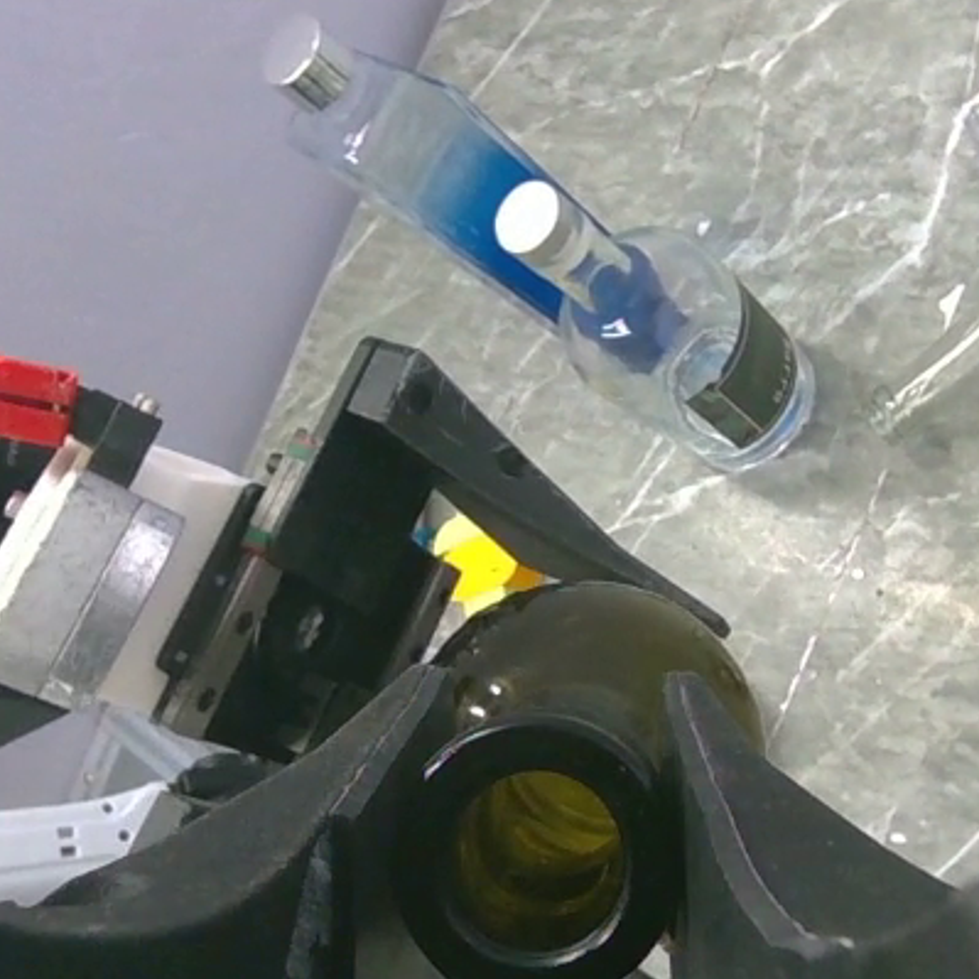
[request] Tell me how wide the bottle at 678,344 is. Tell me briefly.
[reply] About 8.7 centimeters.
